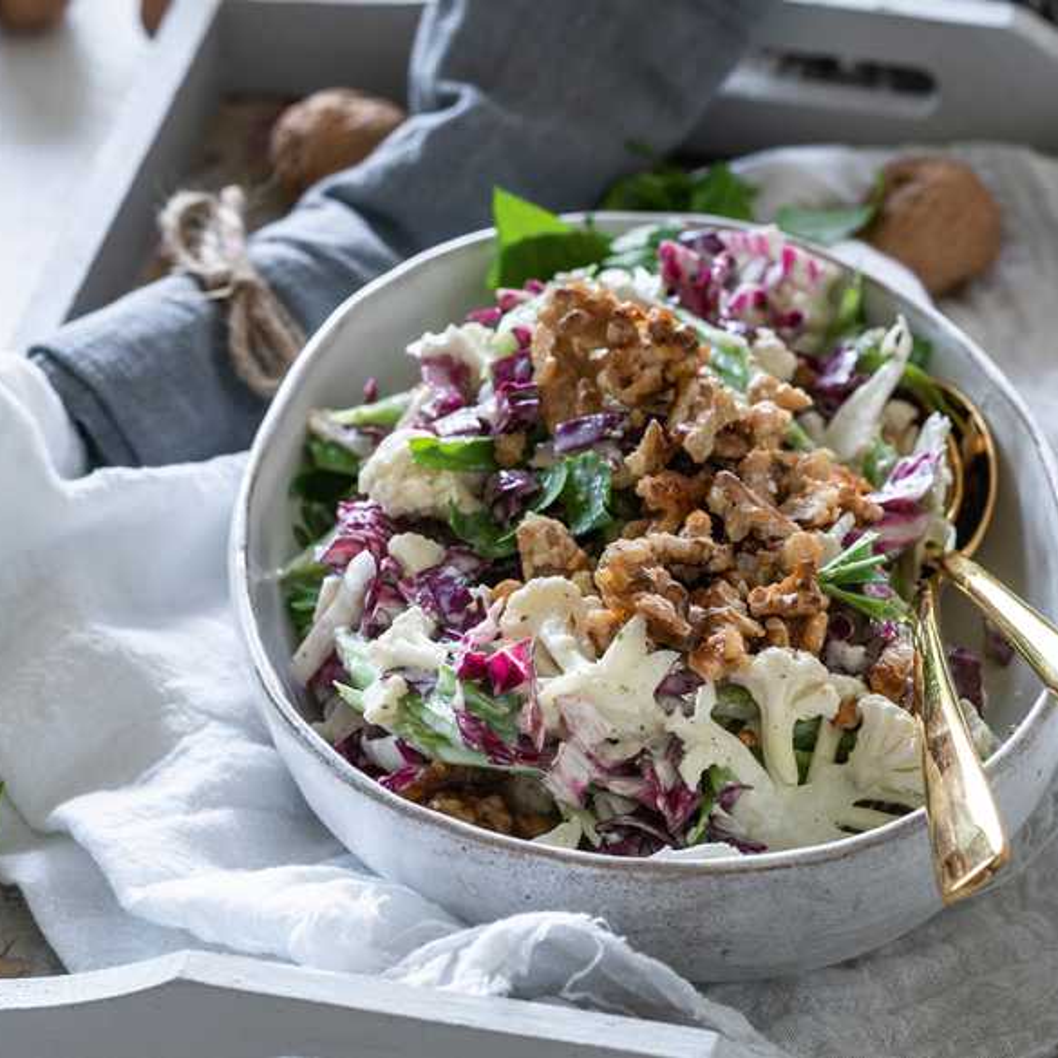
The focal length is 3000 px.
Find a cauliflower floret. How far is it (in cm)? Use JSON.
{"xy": [791, 700], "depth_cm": 68.0}
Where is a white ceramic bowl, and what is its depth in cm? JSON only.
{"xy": [606, 887], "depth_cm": 65.3}
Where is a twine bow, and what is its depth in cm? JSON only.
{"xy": [232, 283], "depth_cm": 84.3}
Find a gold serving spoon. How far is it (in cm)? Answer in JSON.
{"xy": [1055, 655], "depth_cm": 67.6}
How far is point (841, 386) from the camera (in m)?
0.781
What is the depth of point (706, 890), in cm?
65.0
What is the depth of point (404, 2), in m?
0.969
